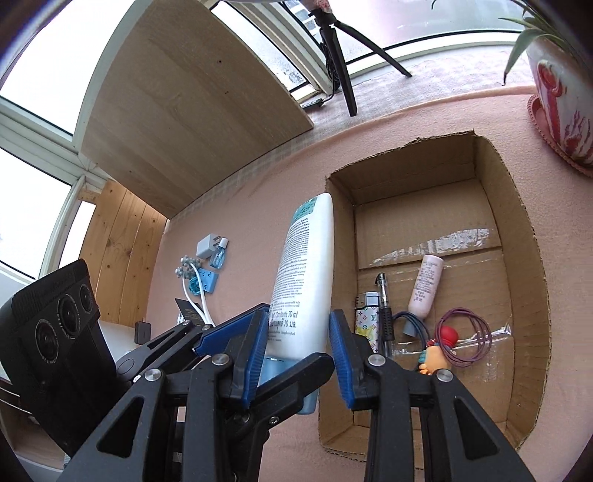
Give me the range from the camera to the point at (383, 352). In mm, please. Answer in a sentence.
Measured from the camera, the point at (383, 352) is 184mm away.
Range to the small pink tube near (426, 285) in mm? Answer in a sentence.
Along the camera's viewing axis, the small pink tube near (426, 285) is 169mm out.
Give me the range from the camera to the black pen near (383, 307). In mm, please. Answer in a sentence.
The depth at the black pen near (383, 307) is 195mm.
Estimate the distance from the camera to the patterned lighter near (365, 315). In mm, please. Answer in a sentence.
The patterned lighter near (365, 315) is at a depth of 201mm.
camera to the point at (232, 109) distance pls
In mm, please. Answer in a sentence.
The point at (232, 109) has a depth from the camera of 342mm.
Is the gap between the camera and the point at (229, 287) smaller than 200mm? (Y/N)
N.
Find the distance between the point at (115, 342) and the camera. In mm, please. Answer in a sentence.
In this image, the depth of the point at (115, 342) is roughly 492mm.
The point at (394, 195) or the point at (485, 290), farther from camera? Answer in a sentence.
Comparing the point at (394, 195) with the point at (485, 290), the object at greater depth is the point at (394, 195).
